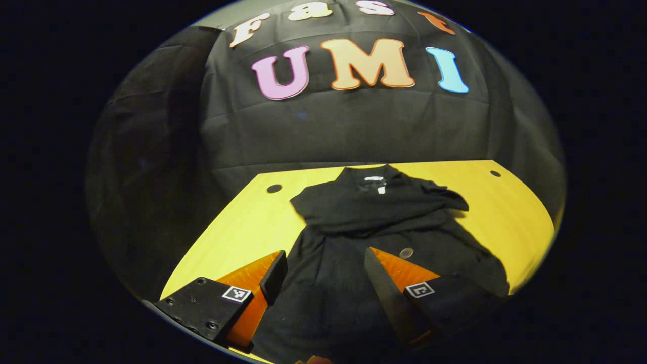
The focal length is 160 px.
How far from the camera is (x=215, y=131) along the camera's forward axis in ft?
2.249

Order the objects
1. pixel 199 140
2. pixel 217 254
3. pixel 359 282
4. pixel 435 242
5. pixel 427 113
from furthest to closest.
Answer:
1. pixel 199 140
2. pixel 427 113
3. pixel 217 254
4. pixel 435 242
5. pixel 359 282

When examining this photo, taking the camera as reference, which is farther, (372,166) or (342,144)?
(342,144)

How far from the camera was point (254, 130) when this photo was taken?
696 millimetres

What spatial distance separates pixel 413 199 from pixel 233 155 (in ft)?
2.740

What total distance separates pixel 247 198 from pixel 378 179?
38.0 cm

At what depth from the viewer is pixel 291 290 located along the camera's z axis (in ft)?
0.570

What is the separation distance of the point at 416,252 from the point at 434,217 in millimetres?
85

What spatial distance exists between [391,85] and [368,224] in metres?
0.612

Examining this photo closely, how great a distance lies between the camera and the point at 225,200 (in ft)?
2.809

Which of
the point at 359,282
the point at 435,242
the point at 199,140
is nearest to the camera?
the point at 359,282

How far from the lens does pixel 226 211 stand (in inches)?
14.96

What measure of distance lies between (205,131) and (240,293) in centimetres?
96.6

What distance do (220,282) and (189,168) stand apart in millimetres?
842

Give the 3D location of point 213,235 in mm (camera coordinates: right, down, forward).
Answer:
(-259, 138, 292)

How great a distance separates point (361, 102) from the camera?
0.562 meters

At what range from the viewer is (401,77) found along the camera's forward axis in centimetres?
45.2

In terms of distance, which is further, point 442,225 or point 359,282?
point 442,225

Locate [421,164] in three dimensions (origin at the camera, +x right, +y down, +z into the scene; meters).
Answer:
(0.371, -0.085, 0.523)

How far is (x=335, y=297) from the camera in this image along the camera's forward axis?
0.524 ft

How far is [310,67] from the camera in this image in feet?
1.672

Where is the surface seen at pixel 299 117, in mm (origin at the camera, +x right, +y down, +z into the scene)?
(-106, -334, 644)
